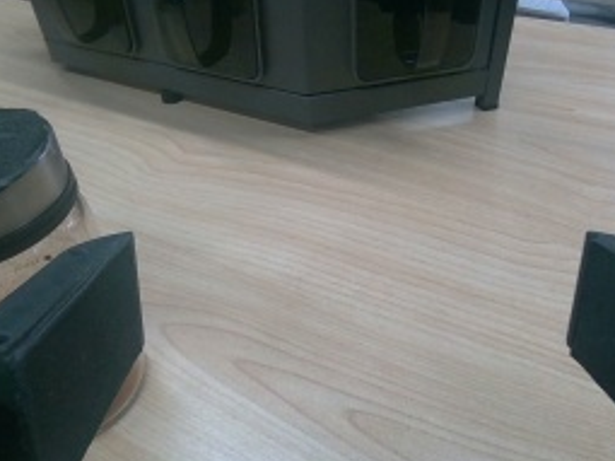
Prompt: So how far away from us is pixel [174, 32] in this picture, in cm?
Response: roughly 31.5 cm

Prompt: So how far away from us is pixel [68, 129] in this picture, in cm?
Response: roughly 36.2 cm

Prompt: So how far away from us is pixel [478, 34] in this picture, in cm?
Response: roughly 31.2 cm

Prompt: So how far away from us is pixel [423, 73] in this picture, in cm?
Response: roughly 32.4 cm

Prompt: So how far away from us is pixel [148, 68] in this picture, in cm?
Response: roughly 37.9 cm

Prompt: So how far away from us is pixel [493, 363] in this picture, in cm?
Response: roughly 20.1 cm

